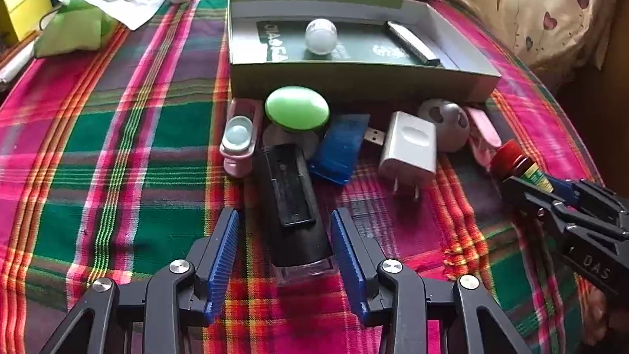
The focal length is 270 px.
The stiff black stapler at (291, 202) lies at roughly 113 mm from the camera.
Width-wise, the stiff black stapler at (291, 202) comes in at 24 mm.
